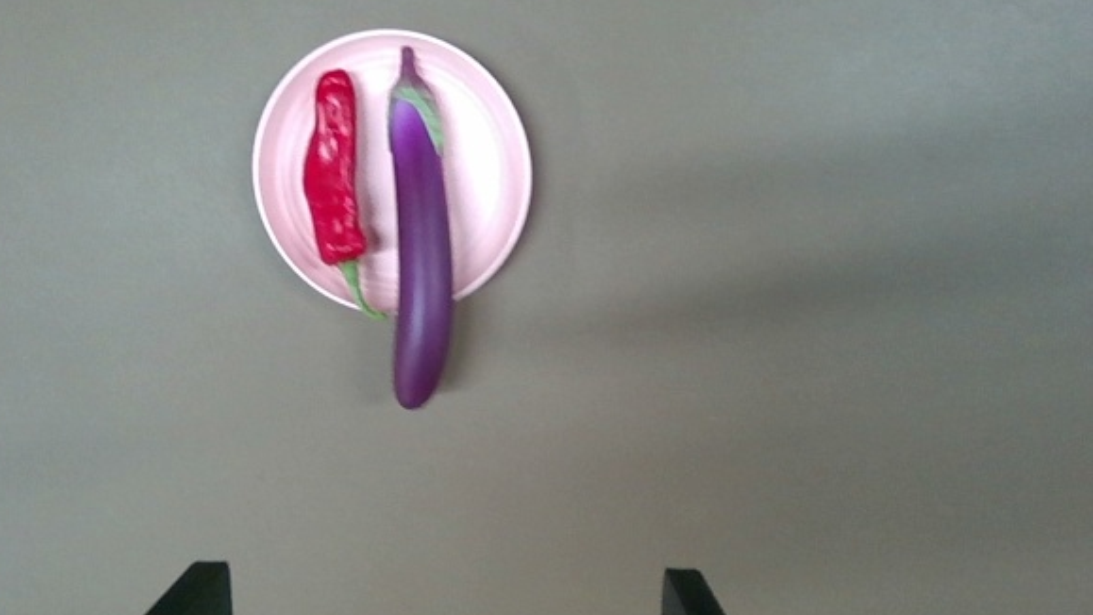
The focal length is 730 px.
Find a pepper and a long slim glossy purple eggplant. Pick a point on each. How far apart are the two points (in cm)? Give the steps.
Pepper: pixel (331, 161), depth ≈ 51.1 cm
Long slim glossy purple eggplant: pixel (416, 129), depth ≈ 49.7 cm
Offset across the image ≈ 6.4 cm
Depth offset = 51.1 - 49.7 = 1.4 cm
Distance = √(offset across the image² + depth offset²) = √(6.4² + 1.4²) = 6.6 cm
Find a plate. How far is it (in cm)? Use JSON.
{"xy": [486, 155], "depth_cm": 53.0}
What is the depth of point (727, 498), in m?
0.58
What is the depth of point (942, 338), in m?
0.55
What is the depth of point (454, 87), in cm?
52.1
